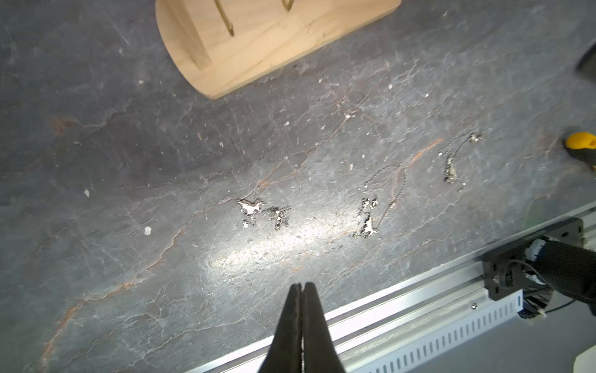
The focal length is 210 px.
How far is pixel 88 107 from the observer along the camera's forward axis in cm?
18.4

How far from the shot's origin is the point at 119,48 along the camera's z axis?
185mm

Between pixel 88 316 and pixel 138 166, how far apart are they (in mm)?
143

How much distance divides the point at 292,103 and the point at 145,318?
0.837 feet

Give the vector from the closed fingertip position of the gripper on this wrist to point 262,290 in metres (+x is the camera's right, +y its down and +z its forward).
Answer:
(-0.043, 0.065, 0.140)

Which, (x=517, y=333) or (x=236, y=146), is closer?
(x=236, y=146)

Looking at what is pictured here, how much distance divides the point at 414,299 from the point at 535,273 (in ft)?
0.64

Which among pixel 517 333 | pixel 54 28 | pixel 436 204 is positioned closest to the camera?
pixel 54 28

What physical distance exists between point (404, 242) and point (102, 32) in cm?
37.8

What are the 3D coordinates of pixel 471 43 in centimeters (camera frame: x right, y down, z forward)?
(22.0, -16.5, 26.8)

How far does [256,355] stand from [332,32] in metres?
0.34

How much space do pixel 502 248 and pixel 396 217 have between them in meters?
0.19

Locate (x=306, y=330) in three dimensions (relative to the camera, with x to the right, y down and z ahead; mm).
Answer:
(2, 46, 68)

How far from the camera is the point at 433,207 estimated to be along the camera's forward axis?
10.96 inches

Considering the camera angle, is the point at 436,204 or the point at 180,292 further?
the point at 436,204

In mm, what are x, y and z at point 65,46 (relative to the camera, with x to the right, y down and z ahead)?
(-200, -106, 176)

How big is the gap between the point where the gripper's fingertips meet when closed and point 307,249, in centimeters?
15.0

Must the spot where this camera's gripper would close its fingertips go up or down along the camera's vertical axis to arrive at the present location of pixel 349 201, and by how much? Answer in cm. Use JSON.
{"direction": "up", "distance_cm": 2.7}

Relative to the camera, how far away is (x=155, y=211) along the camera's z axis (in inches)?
8.00

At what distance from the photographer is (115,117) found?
18.9 cm

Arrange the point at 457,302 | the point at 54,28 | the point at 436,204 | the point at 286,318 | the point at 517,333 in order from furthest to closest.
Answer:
1. the point at 517,333
2. the point at 457,302
3. the point at 436,204
4. the point at 54,28
5. the point at 286,318

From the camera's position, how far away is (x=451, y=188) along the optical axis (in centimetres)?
28.2

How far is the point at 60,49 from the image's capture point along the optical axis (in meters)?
0.18

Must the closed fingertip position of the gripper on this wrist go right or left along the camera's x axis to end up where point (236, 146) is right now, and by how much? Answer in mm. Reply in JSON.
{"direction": "left", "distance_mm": 66}

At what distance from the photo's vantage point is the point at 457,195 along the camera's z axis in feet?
0.94

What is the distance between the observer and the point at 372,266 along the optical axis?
0.871ft

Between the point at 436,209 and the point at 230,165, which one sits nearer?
the point at 230,165
